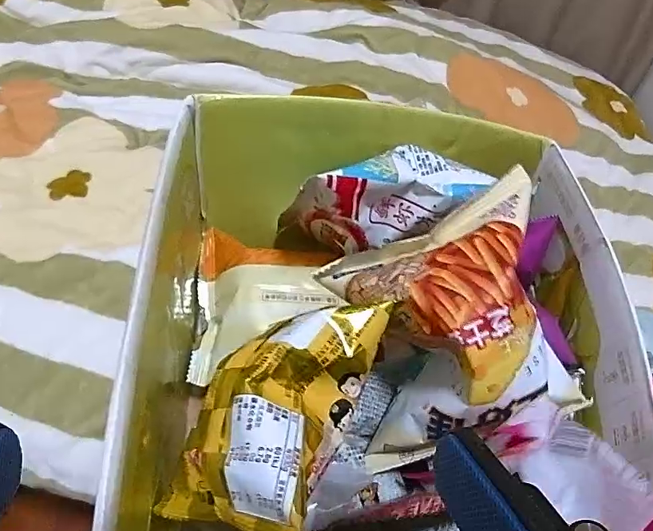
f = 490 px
Question: The surface at <651, 292> is how far from the camera?
a. 109.1 cm b. 69.3 cm
Answer: b. 69.3 cm

Question: The surface at <85, 107> is how far from the camera?
a. 29.4 cm b. 64.7 cm
Answer: b. 64.7 cm

Question: The surface at <409, 65> is how far from the camera?
a. 33.7 cm b. 53.2 cm c. 21.3 cm d. 84.0 cm
Answer: d. 84.0 cm

Question: The surface at <143, 326> is how far from the camera?
a. 12.5 cm b. 8.6 cm c. 18.1 cm
Answer: c. 18.1 cm

Question: The surface at <480, 139> is how far from the camera?
a. 30.1 cm b. 14.8 cm
Answer: a. 30.1 cm

Question: The surface at <564, 37> is how far from the camera?
a. 369.4 cm b. 254.5 cm c. 175.4 cm d. 120.8 cm
Answer: d. 120.8 cm

Question: what depth is the surface at <551, 109> at
a. 295.4 cm b. 87.6 cm c. 160.9 cm
Answer: b. 87.6 cm

